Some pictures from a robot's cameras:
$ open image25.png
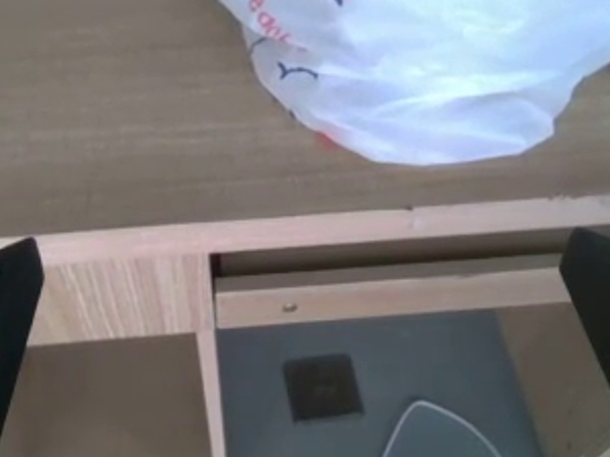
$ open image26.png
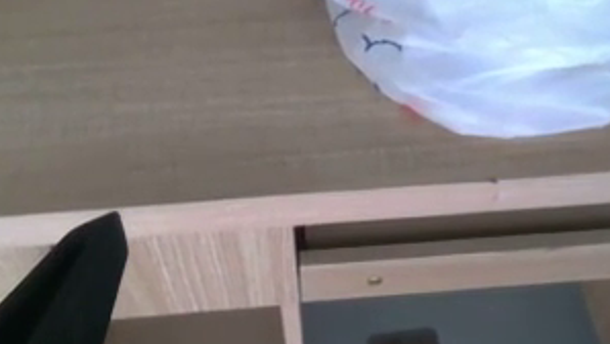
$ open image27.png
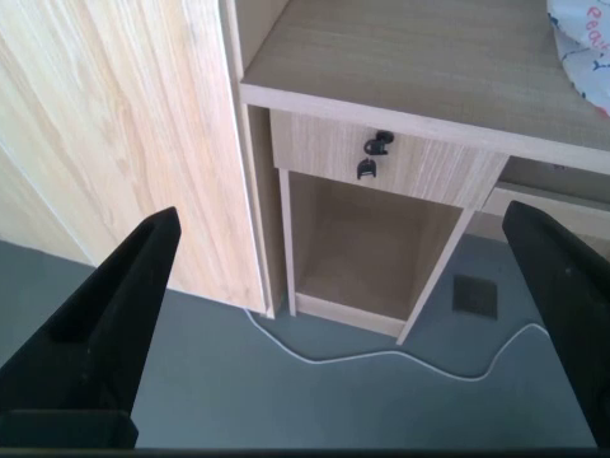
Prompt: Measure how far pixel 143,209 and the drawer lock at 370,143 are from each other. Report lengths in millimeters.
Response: 452 mm or so.

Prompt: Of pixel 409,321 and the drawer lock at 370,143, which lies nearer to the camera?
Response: Should be the drawer lock at 370,143.

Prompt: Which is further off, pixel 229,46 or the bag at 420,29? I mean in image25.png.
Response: It would be pixel 229,46.

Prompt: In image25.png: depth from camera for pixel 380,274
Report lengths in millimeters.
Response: The camera is 494 mm from pixel 380,274.

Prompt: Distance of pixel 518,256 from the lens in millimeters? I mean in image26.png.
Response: 486 mm, roughly.

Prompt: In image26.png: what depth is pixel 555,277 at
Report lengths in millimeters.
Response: That's 511 mm.

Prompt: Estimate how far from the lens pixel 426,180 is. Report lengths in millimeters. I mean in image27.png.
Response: Around 539 mm.

